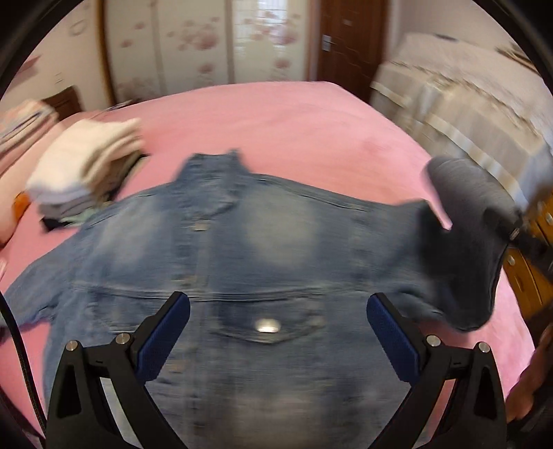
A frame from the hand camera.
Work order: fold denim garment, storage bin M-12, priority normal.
Distance of the pink bed at [294, 117] from the lens (mm)?
Answer:
It's roughly 623 mm from the lens.
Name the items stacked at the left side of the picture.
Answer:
Folded white cloths, probably towels
Judging from the image, how far is pixel [130, 276] from the blue denim jacket at [249, 263] (mm)?
Answer:
I'd say 176 mm.
Given pixel [133, 316] and pixel [312, 234], return the one farther from the camera.
Answer:
Pixel [312, 234] is farther.
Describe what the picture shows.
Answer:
A blue denim garment is spread out on a pink surface, with folded white cloths to the left, a dark grey piece of cloth at the right, and black gripper fingers in the foreground.
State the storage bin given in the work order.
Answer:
M-12
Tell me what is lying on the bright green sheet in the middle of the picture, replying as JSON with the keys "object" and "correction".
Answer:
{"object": "blue denim garment", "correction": "The sheet is pink, not bright green."}
